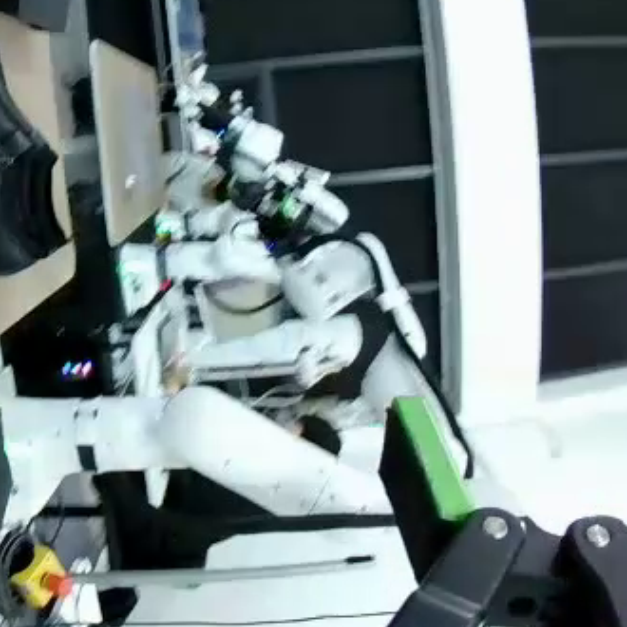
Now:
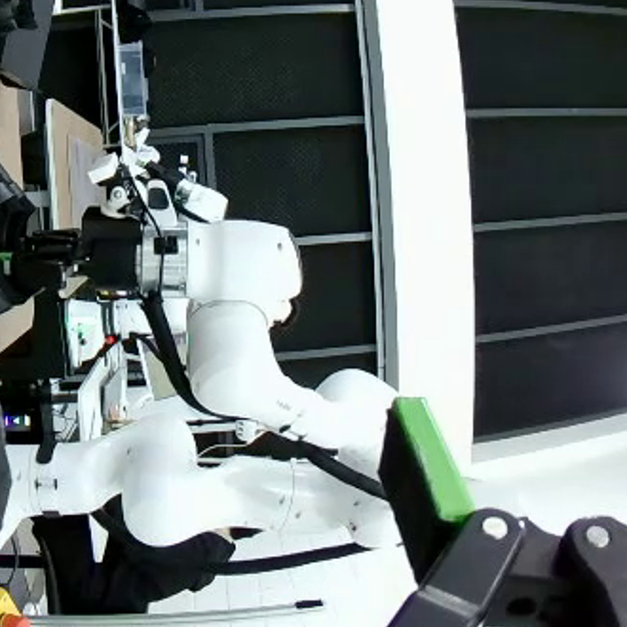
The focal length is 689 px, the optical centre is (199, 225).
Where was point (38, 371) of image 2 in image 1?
[95, 317]
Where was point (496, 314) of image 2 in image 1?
[563, 249]
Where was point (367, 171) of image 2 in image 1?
[428, 104]
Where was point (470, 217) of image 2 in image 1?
[536, 149]
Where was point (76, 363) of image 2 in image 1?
[131, 310]
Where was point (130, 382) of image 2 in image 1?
[191, 325]
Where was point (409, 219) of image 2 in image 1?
[473, 151]
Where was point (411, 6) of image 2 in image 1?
out of view
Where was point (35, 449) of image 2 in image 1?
[77, 408]
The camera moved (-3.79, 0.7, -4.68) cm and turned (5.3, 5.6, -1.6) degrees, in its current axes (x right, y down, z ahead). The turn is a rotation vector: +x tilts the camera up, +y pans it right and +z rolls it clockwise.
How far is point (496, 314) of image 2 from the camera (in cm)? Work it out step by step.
In image 1: (563, 249)
Lens distortion: too large to triangulate
Depth: about 466.3 cm
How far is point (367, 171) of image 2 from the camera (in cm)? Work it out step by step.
In image 1: (428, 104)
Lens distortion: too large to triangulate
Depth: about 489.3 cm
